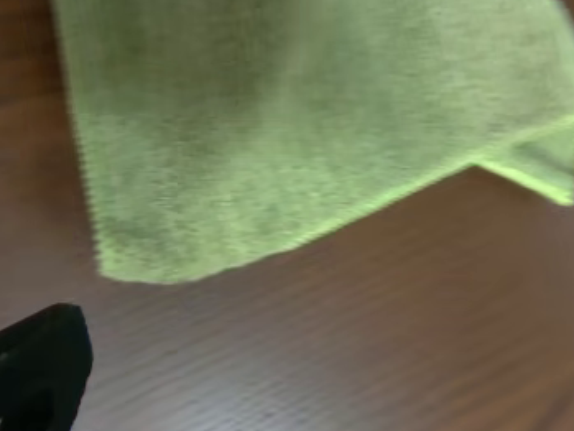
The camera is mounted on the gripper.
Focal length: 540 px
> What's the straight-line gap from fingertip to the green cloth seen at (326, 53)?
Roughly 13.5 centimeters.
